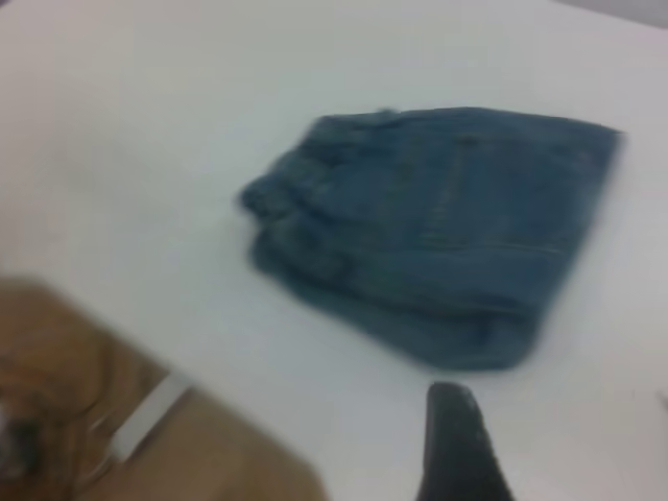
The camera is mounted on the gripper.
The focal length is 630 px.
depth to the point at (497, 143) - 55.3 cm
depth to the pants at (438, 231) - 50.7 cm
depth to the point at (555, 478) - 41.1 cm
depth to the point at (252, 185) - 54.2 cm
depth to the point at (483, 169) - 53.5 cm
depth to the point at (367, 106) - 62.7 cm
